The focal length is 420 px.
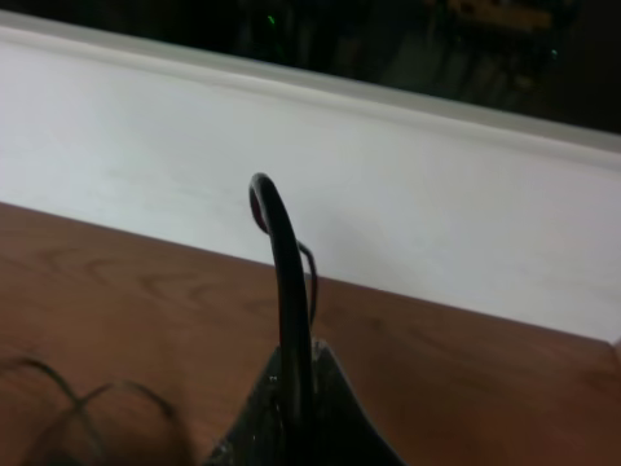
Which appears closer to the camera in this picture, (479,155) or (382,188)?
(479,155)

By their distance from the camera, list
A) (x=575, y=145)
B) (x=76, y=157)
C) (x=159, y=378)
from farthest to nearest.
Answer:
1. (x=76, y=157)
2. (x=159, y=378)
3. (x=575, y=145)

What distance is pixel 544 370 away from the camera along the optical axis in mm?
756

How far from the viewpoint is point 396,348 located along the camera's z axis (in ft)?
2.453

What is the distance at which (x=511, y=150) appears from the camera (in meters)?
0.607

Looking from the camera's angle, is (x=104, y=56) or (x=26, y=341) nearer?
(x=104, y=56)

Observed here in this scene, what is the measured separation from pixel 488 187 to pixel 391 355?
323mm

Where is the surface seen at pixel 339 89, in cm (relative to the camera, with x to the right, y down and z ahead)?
(4.1, -20.5, 60.2)

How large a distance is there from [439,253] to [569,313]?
28.4 cm

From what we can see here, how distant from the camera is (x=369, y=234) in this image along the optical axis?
743 millimetres

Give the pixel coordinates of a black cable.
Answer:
[285,285]

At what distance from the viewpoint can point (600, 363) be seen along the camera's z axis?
0.784 metres

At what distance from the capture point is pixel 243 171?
0.693m

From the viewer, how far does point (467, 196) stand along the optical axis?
664 mm

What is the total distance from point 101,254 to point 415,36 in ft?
2.352

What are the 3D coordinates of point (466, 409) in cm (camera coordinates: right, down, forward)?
(25.0, 28.4, 68.6)

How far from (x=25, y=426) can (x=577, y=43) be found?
1.048 metres

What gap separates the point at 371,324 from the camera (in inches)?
30.65
